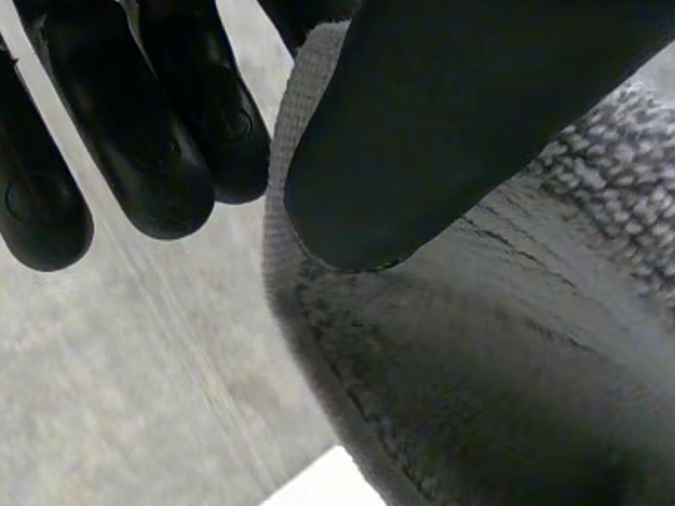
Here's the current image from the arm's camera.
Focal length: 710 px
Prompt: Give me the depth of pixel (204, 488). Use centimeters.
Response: 70.5 cm

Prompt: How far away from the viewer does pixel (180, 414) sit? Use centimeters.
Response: 69.8 cm

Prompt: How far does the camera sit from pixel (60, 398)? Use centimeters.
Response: 64.3 cm

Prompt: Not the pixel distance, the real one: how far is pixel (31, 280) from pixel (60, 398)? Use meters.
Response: 0.114 m

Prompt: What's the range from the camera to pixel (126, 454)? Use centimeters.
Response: 66.9 cm

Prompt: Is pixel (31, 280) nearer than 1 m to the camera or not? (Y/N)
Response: Y

